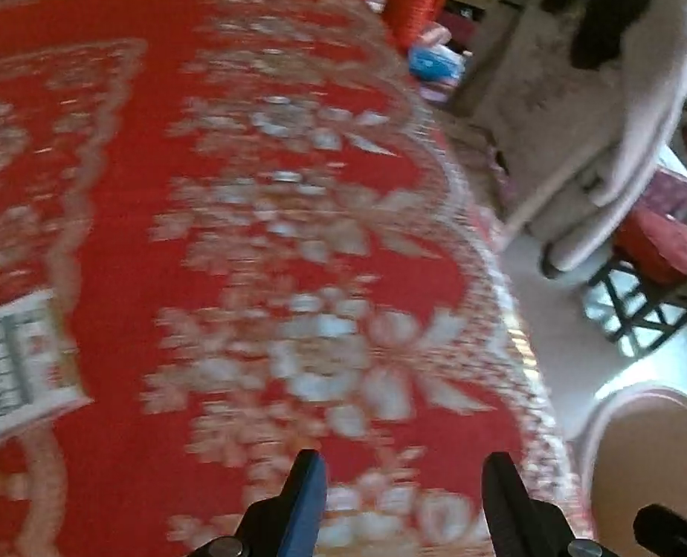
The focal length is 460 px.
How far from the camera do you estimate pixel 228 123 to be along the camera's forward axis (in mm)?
331

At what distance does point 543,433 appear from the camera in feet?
0.738

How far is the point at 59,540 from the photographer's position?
144mm

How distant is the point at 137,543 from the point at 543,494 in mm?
198

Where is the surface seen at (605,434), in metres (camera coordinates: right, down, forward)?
(0.258, 0.148, 0.380)

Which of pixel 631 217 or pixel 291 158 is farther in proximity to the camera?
pixel 631 217

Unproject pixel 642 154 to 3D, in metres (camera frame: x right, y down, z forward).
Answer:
(0.435, -0.208, 0.569)

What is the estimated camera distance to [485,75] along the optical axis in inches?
38.34

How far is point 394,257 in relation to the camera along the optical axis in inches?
11.05

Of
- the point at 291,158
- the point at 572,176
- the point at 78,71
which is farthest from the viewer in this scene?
the point at 572,176

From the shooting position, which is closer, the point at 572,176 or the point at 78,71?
the point at 78,71

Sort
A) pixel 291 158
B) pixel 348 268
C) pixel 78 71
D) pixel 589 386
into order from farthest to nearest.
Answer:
1. pixel 589 386
2. pixel 78 71
3. pixel 291 158
4. pixel 348 268

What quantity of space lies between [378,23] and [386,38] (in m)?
0.053

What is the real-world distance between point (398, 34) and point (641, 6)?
2.386ft

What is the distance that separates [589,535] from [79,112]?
1.524 ft

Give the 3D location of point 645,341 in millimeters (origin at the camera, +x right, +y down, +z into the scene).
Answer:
(1102, 195, 1410)

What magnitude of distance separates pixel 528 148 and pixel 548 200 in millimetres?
119

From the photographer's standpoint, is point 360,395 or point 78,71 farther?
point 78,71

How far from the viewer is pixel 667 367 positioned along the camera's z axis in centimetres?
137.3

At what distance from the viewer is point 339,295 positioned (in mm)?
253

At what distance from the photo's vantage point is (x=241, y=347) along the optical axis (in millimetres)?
221

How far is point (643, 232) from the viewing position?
1188 millimetres

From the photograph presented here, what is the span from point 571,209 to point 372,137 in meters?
0.532
